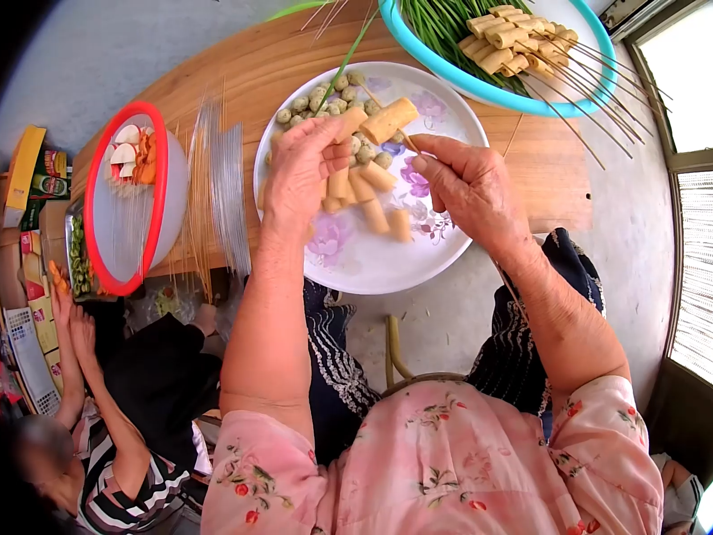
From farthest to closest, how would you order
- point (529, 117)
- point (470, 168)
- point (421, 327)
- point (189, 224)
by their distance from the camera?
point (421, 327) → point (189, 224) → point (529, 117) → point (470, 168)

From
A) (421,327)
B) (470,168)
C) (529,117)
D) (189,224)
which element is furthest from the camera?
(421,327)

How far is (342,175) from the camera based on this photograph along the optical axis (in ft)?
1.197

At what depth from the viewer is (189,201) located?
17.60 inches

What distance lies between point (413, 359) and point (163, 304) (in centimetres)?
91.9

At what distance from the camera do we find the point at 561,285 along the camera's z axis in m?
0.188

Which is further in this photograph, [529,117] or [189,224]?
[189,224]

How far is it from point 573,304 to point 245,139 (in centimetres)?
52.3

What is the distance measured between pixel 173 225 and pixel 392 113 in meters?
0.471

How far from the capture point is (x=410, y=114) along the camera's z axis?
0.206 metres

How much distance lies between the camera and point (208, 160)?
1.411ft

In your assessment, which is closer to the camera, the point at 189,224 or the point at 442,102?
the point at 442,102

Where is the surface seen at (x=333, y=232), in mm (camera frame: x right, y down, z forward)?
(-35, -52, 406)

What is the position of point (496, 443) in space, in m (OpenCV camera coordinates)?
(0.128, 0.171, 0.198)

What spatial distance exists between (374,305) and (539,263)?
56.5 cm

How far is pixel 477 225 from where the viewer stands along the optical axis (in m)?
0.185

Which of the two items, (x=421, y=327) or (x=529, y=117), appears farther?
(x=421, y=327)

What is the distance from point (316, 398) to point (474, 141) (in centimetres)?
40.2

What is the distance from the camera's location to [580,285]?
9.44 inches

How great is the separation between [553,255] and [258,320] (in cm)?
36.8

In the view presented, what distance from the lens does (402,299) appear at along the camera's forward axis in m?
0.711

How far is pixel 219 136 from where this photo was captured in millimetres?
419

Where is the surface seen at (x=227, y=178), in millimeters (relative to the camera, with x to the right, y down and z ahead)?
(-232, -154, 429)
